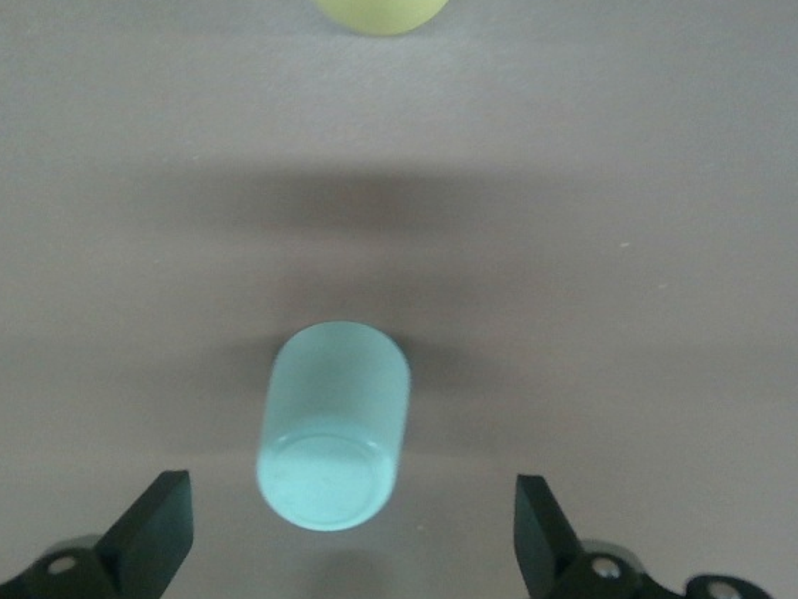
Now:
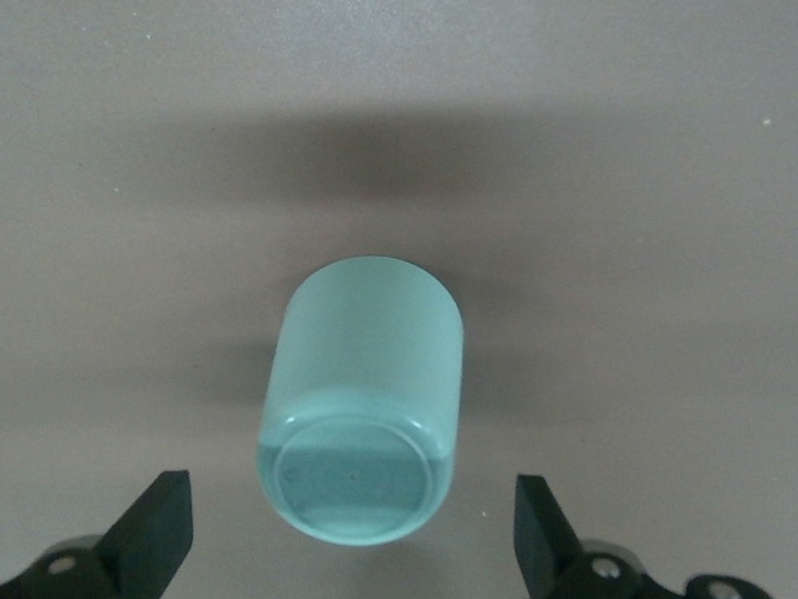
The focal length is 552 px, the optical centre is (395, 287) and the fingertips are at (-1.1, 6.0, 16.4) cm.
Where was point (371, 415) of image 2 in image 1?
[341, 436]
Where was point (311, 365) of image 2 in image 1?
[299, 397]
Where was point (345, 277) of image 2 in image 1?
[327, 335]
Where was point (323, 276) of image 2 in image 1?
[309, 333]
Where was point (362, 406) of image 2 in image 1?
[335, 429]
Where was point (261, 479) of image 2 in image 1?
[260, 481]
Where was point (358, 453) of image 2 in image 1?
[330, 463]
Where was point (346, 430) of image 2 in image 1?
[323, 446]
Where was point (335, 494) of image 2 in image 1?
[312, 493]
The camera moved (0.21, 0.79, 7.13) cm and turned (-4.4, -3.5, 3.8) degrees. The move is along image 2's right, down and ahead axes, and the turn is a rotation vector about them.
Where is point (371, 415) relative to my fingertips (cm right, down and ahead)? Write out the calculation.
Same point in image 1: (341, 436)
Lens distortion: small
With the camera's turn undone = (341, 436) rotated by (4.4, 3.5, -3.8) degrees = (384, 393)
Disparity in y = 393 − 415 = -22 px
Pixels from centre = 393 − 287 = 106 px
Depth = (focal length × move down − pixels from centre × move ahead) / disparity = (552 × 0.79 − 106 × 7.13) / (-22) = (436.08 − 755.78) / (-22) = -319.7 / (-22) = 14.5 cm
Right of the camera = (x − centre x) × depth / focal length = (371 − 395) × 14.5 / 552 = -0.6 cm
Down from the camera = (y − centre y) × depth / focal length = (415 − 287) × 14.5 / 552 = 3.4 cm
Offset = (right, down, depth) − fingertips = (-0.6, 3.4, 14.5) − (-1.1, 6.0, 16.4) = (0.5, -2.6, -1.9) cm
If I closed now, would that point be between the fingertips? no
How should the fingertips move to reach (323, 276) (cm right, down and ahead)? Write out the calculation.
Same point in image 1: (309, 333)
Lens distortion: small, but the shift is too small to rely on once the turn is undone
Estimated depth ≈ 21.2 cm
Right of the camera = (x − centre x) × depth / focal length = (323 − 395) × 21.2 / 552 = -2.8 cm
Down from the camera = (y − centre y) × depth / focal length = (276 − 287) × 21.2 / 552 = -0.4 cm
Offset = (right, down, depth) − fingertips = (-2.8, -0.4, 21.2) − (-1.1, 6.0, 16.4) = (-1.7, -6.4, 4.8) cm
If I closed now, would that point be between the fingertips? no
